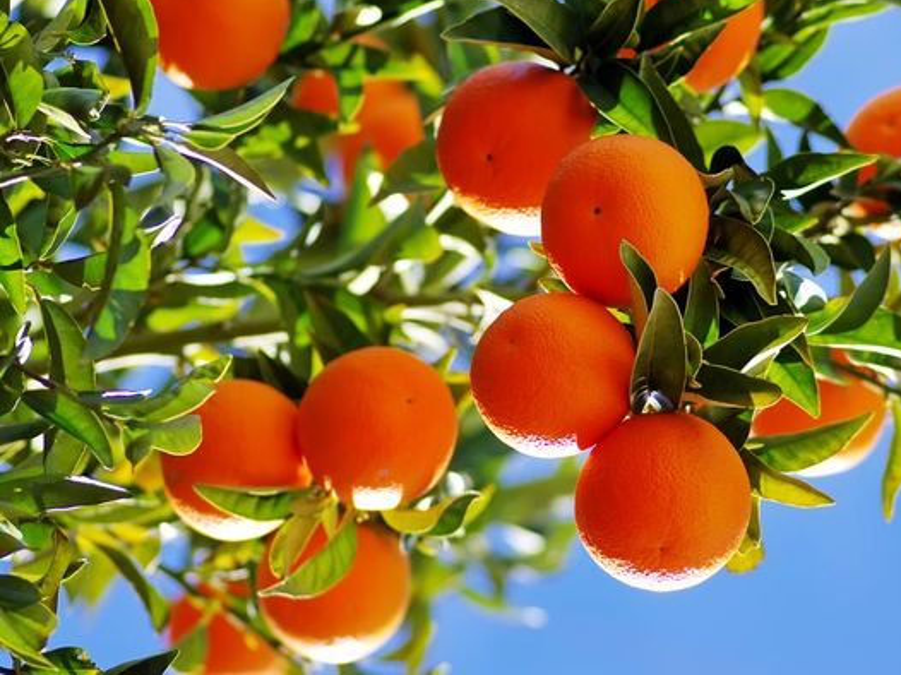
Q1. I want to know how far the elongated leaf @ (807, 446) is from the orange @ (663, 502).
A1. 0.15 m

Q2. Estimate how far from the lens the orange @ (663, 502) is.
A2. 1.04 m

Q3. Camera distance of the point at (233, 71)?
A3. 1.34 m

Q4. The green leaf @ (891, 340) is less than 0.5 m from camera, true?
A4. nope

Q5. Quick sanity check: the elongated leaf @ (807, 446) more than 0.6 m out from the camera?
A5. yep

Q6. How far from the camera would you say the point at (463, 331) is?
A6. 1.48 m

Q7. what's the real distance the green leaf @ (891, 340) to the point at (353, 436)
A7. 0.27 m

